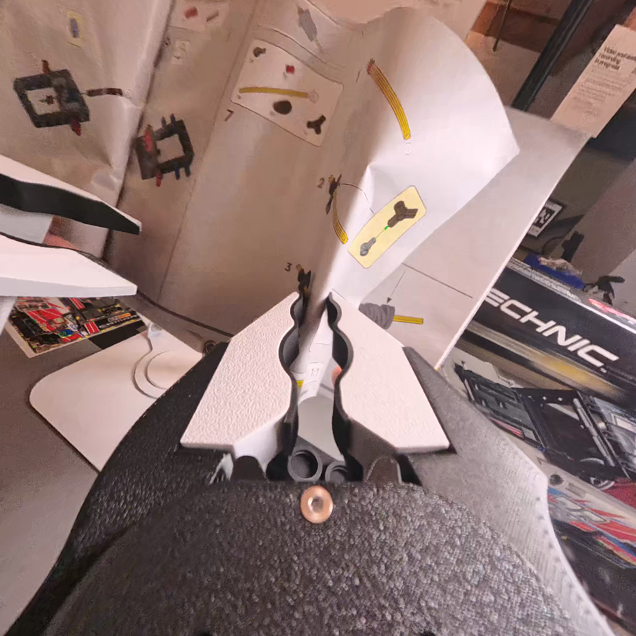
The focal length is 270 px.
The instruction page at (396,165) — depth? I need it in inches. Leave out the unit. 4.8
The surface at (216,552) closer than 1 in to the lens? No.
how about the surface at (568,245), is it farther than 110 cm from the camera Yes.
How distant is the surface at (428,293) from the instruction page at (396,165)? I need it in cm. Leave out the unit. 7.0
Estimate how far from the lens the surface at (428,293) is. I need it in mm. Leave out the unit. 154
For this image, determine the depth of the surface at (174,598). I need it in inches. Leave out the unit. 1.5
